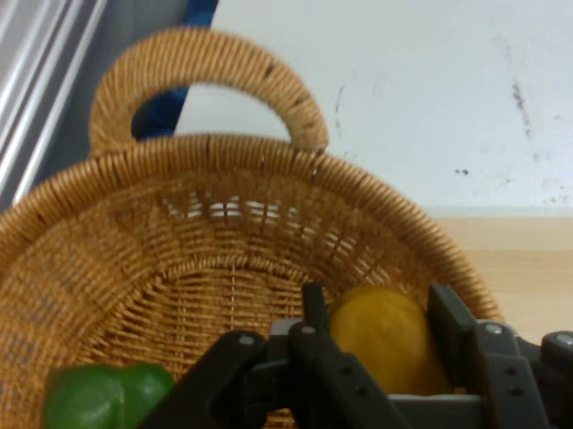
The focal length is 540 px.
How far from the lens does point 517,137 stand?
13.63 inches

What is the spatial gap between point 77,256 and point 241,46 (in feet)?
0.463

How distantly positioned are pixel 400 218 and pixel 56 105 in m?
0.318

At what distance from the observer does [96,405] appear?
0.210 metres

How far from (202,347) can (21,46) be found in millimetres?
274

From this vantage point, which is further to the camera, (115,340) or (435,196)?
(435,196)

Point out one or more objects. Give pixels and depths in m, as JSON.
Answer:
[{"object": "yellow pepper", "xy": [388, 339], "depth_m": 0.160}]

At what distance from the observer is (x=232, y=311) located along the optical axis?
29.6cm

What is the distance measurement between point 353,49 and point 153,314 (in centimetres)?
22.1

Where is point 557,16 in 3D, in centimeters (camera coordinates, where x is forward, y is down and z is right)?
(37.2, -13.5, 18.4)

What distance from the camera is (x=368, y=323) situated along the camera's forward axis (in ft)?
0.540

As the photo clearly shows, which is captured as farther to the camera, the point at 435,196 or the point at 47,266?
the point at 435,196

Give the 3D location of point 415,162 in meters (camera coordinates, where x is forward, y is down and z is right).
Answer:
(0.346, -0.033, 0.082)

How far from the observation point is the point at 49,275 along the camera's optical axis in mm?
275

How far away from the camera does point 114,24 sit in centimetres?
45.3

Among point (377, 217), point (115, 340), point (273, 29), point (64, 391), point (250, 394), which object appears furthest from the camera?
point (273, 29)

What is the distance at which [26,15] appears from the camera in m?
0.414

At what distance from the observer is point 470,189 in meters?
0.337
